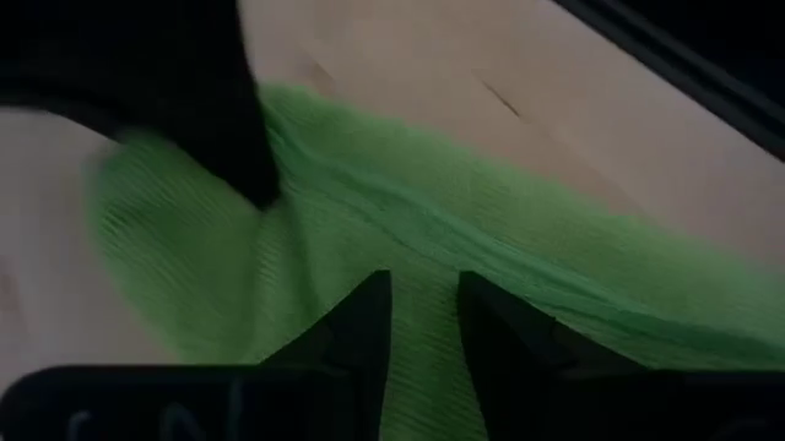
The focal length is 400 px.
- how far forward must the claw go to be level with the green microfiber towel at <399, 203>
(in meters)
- ~0.037 meters
